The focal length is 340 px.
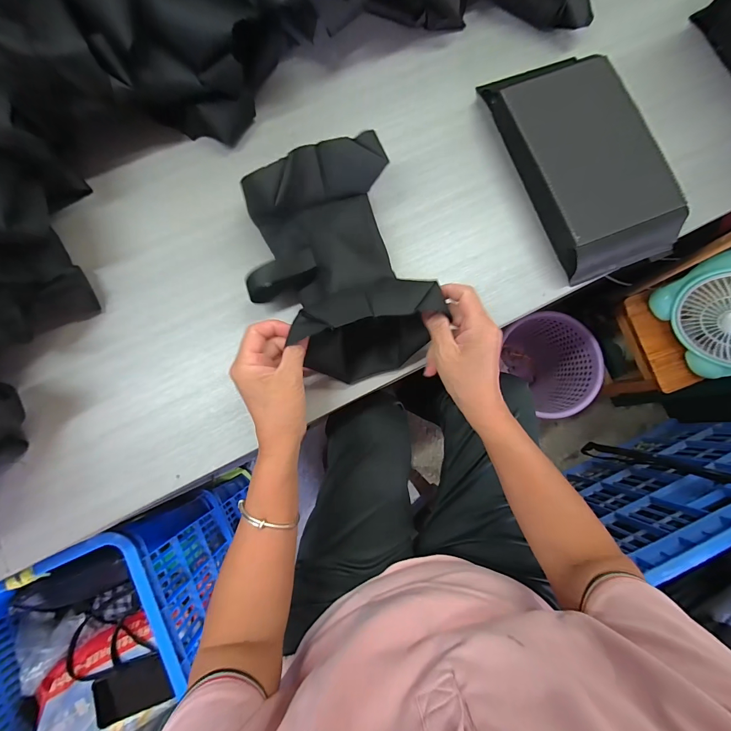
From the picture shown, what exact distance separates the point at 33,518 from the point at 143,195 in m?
0.40

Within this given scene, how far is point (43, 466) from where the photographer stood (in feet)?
1.24

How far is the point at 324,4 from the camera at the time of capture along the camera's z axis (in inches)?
16.37

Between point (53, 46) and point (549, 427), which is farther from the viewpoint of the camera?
point (549, 427)

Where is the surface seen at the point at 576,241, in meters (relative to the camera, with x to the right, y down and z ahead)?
(0.246, -0.144, 0.398)

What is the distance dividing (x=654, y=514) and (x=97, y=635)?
114.4 centimetres

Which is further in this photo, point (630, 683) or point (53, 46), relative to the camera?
point (53, 46)

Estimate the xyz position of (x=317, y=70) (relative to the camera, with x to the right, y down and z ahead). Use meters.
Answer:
(-0.065, -0.397, 0.459)

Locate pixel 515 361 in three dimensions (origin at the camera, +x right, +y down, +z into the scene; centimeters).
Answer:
(51.2, -1.4, 116.1)

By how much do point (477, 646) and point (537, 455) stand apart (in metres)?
0.17

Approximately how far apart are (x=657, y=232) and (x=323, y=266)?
0.41 meters

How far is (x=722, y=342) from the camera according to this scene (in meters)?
0.65

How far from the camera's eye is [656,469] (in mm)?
825

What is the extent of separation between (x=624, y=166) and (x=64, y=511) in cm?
77.5

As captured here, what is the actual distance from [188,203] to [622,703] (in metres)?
0.60

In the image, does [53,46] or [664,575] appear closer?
[53,46]

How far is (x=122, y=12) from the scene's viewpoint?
1.080 feet

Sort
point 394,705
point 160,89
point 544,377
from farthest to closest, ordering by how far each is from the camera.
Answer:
point 544,377
point 160,89
point 394,705

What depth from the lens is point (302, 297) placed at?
0.40 metres

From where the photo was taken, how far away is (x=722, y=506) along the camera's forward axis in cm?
61.1

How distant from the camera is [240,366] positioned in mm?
320

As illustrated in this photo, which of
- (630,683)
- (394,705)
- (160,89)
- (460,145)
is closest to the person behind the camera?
(630,683)

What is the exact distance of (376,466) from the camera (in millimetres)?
468
